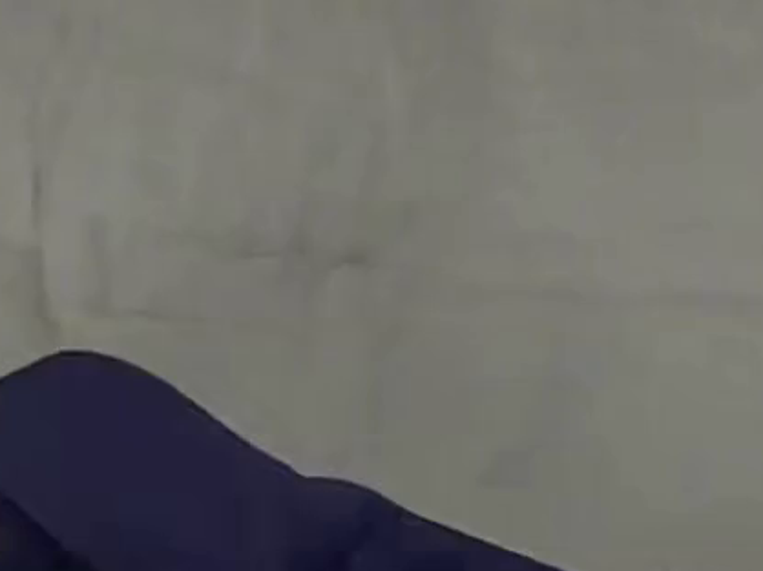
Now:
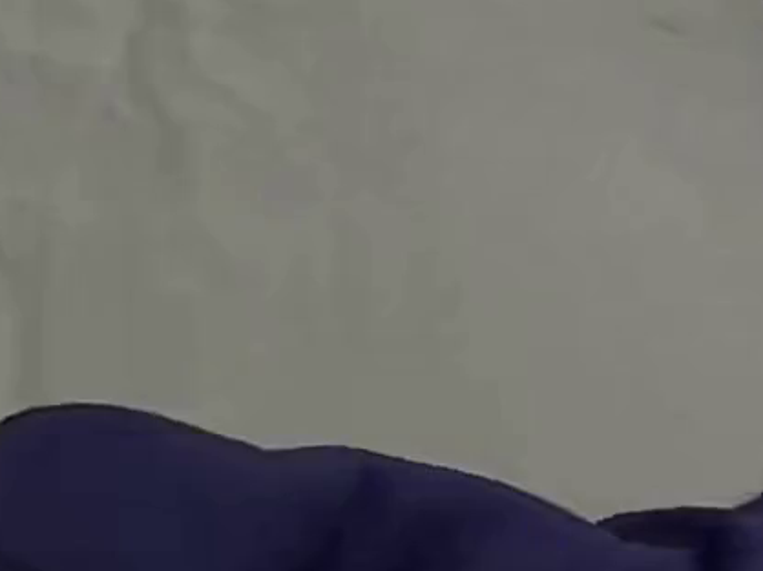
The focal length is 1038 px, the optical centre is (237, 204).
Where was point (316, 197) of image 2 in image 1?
[713, 122]
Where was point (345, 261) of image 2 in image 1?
out of view
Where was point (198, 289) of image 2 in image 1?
[511, 424]
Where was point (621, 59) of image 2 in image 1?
out of view
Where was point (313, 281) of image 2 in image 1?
[728, 355]
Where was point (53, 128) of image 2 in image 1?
out of view
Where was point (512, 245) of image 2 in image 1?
out of view
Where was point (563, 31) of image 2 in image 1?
out of view
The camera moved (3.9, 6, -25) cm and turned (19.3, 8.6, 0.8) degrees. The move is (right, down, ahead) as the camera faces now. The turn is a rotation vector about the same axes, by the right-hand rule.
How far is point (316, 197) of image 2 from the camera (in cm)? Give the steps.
Match in image 1: (713, 122)
Lens distortion: too large to triangulate
Estimated depth ≈ 48.2 cm
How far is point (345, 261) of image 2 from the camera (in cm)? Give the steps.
Match in image 1: out of view, so can't triangulate
Estimated depth ≈ 45.3 cm
